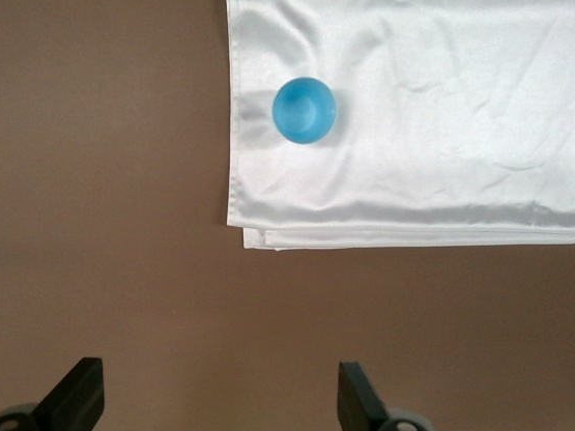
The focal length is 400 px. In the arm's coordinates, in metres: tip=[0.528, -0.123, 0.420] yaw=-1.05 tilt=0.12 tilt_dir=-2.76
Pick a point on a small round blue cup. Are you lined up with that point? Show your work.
Small round blue cup: pixel (304, 104)
Where the gripper would land: (244, 212)
Gap right in the image ≈ 0.073 m
Gap up in the image ≈ 0.137 m
Image right, in the arm's axes = (cos(yaw), sin(yaw)) = (cos(-1.05), sin(-1.05)) = (0.498, -0.867)
Image up, in the arm's axes = (-sin(yaw), cos(yaw)) = (0.867, 0.498)
Move = gap right × image right + gap up × image up = 0.073 × (0.498, -0.867) + 0.137 × (0.867, 0.498) = (0.155, 0.005) m
New position = tip + move = (0.528, -0.123) + (0.155, 0.005) = (0.683, -0.118) m
Length of the move = √(0.155² + 0.005²) = 0.155 m
Lined up (within 0.02 m)? 0.155 ≥ 0.02, so no
